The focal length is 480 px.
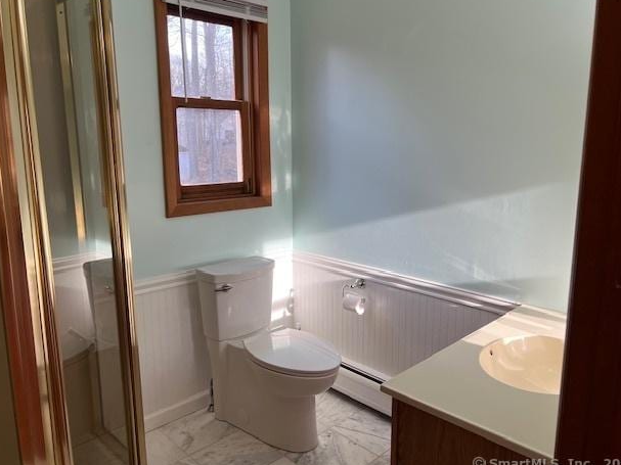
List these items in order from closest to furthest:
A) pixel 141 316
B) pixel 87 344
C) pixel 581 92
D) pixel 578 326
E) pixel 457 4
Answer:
pixel 578 326 → pixel 87 344 → pixel 581 92 → pixel 457 4 → pixel 141 316

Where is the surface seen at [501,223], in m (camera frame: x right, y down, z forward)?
(0.81, -0.04, 2.02)

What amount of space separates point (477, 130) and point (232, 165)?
1.36 metres

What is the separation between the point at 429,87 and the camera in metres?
2.18

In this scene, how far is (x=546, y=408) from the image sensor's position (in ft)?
3.97

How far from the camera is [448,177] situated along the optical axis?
7.12 feet

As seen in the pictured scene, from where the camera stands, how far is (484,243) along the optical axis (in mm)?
2084

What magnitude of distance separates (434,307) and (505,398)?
1.02 metres

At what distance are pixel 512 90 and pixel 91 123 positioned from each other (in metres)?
1.55

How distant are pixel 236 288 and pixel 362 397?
937 millimetres

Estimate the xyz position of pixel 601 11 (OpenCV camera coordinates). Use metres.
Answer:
(0.29, -0.22, 0.48)

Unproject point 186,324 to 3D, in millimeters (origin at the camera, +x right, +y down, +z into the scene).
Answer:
(-662, 493, 2583)

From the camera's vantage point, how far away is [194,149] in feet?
8.46

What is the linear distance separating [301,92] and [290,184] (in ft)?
1.79

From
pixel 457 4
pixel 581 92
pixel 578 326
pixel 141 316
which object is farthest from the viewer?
pixel 141 316

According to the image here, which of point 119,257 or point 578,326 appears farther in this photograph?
point 119,257

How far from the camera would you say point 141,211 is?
7.71 ft

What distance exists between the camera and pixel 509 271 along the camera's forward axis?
201 cm

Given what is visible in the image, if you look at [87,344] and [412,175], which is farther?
[412,175]

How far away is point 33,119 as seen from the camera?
910 mm

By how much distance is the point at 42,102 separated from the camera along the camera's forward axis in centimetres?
105

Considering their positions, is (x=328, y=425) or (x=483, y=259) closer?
(x=483, y=259)

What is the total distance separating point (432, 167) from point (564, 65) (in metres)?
0.67
